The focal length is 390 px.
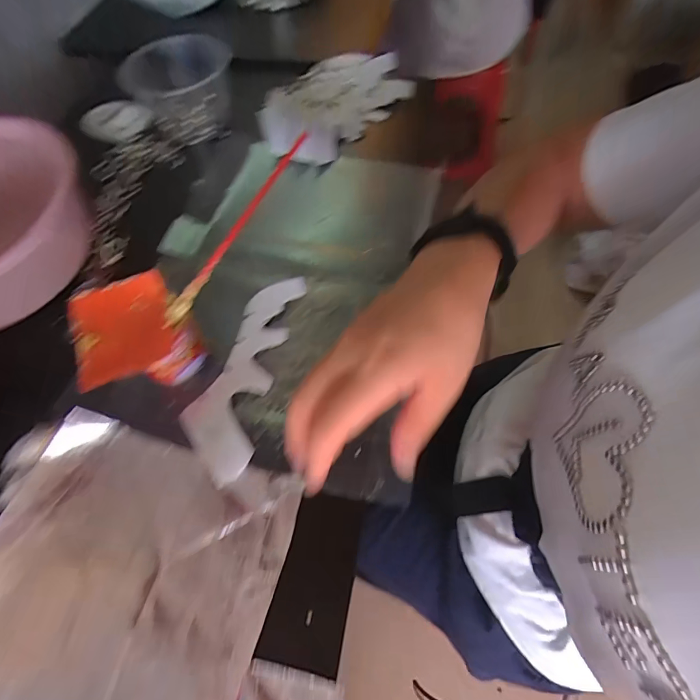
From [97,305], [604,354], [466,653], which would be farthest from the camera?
[466,653]

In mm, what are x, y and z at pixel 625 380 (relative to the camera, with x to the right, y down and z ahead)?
(143, 16, 203)

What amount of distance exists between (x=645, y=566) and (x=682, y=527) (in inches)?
0.93

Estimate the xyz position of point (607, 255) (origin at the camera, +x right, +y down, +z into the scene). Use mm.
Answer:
(692, -255, 1056)

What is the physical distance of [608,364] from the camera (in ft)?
0.703

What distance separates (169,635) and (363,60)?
2.465 feet

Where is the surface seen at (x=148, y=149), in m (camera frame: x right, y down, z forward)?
(-0.285, -0.282, 0.554)

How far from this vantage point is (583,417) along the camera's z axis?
234 millimetres

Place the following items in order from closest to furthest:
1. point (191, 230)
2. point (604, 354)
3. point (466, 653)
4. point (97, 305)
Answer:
point (604, 354) < point (97, 305) < point (466, 653) < point (191, 230)

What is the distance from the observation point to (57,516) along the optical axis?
13.54 inches

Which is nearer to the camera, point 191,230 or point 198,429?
point 198,429

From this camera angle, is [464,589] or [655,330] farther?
[464,589]

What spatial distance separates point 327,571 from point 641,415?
0.296m

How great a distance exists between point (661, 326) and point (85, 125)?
0.707m

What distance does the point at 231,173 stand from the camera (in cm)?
61.5

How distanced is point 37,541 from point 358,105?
0.652 meters

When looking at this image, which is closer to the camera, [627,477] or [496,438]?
[627,477]

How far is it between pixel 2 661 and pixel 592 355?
1.533ft

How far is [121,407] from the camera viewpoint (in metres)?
0.377

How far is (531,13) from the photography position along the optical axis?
4.026 feet

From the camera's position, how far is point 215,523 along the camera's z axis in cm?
35.4

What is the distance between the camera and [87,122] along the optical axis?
21.68 inches

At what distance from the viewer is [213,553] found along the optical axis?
1.086ft
